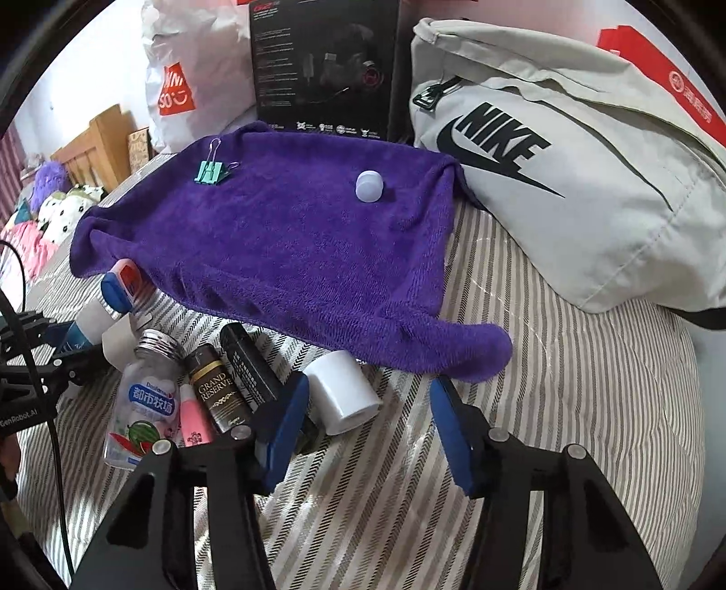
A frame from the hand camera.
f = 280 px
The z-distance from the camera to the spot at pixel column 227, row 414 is 12.1 cm.
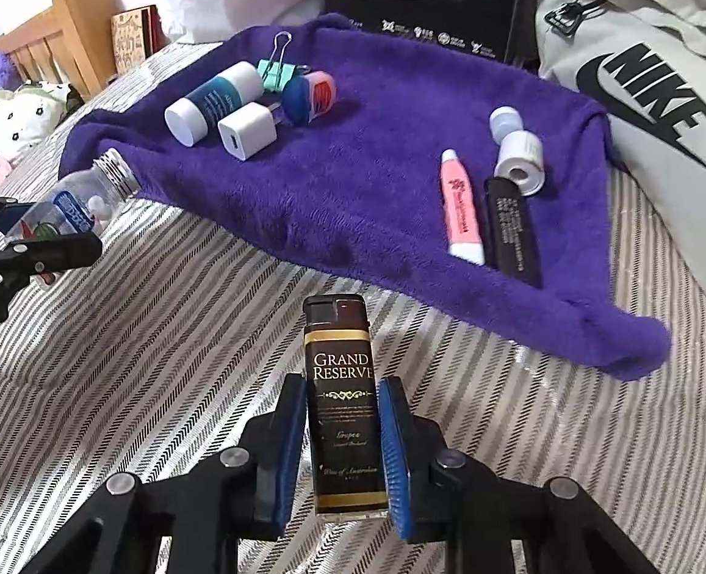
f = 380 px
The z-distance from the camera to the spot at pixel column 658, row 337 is 12.4 cm.
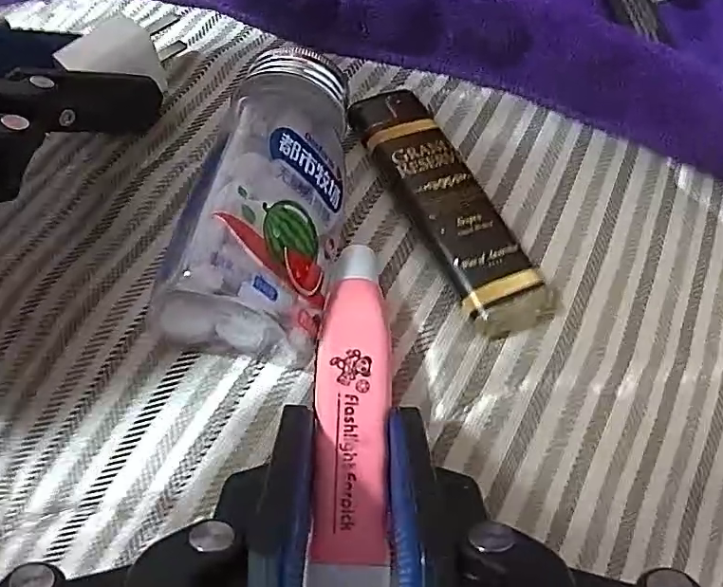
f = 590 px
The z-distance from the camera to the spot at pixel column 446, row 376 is 13.6 cm.
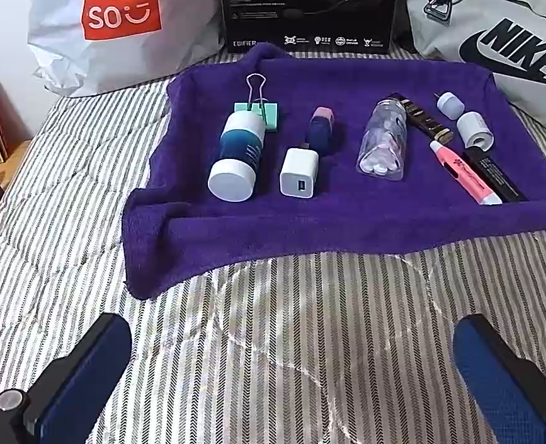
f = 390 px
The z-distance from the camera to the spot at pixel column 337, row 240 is 27.0 cm.
